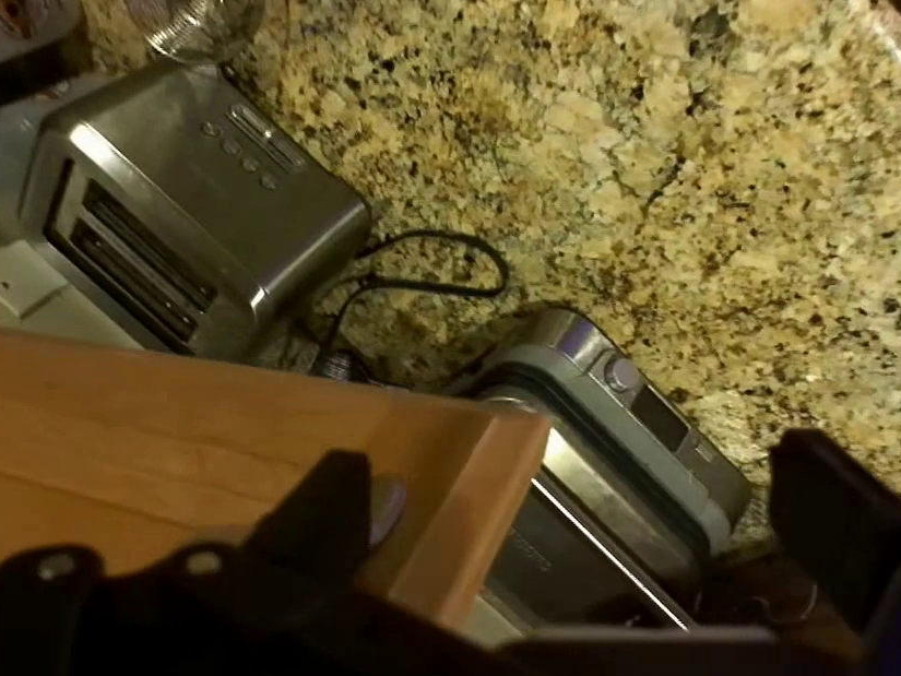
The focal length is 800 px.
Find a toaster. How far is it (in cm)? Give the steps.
Location: (194, 222)
Endpoints: (66, 106), (294, 308)
Apparent size = √((294 - 66)² + (308 - 106)²) = 305 px
Physical size ≈ 25.3 cm
Distance = focal length × physical size / apparent size = 800 × 25.3 / 305 = 66.4 cm
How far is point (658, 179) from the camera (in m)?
0.671
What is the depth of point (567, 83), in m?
0.656
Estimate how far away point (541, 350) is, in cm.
75.0
